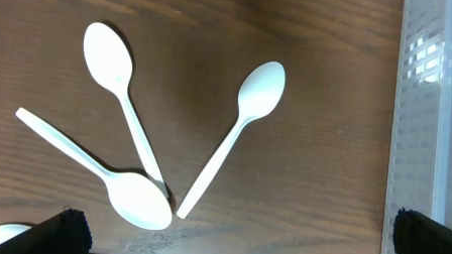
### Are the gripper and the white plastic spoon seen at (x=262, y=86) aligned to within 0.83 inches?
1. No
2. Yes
1

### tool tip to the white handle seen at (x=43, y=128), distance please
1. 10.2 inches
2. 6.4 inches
1

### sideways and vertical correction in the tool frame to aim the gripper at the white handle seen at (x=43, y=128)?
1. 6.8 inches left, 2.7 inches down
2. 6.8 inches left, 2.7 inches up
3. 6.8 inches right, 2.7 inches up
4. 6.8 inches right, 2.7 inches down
1

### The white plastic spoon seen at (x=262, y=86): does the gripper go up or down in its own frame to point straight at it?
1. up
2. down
2

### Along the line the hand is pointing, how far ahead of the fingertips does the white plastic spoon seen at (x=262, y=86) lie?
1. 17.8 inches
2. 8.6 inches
2

